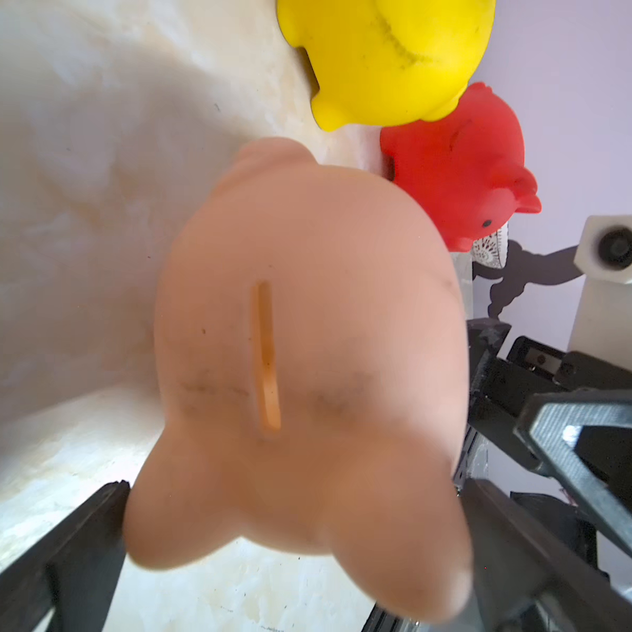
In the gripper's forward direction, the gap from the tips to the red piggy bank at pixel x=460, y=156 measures 8.5 inches.
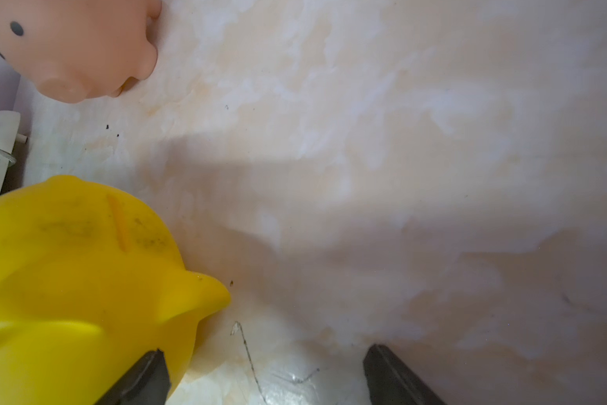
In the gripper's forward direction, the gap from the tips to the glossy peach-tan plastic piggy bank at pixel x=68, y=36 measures 5.4 inches.
